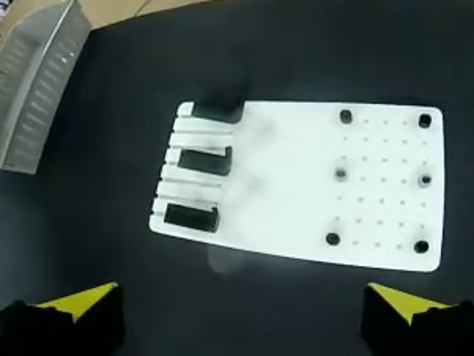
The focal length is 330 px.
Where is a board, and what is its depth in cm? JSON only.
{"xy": [306, 207], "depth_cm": 30.8}
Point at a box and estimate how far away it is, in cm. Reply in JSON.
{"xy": [22, 82], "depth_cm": 59.8}
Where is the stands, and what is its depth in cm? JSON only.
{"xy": [203, 161], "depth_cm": 33.3}
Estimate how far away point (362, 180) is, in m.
0.298
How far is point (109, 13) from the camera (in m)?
1.889
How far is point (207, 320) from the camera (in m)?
0.309
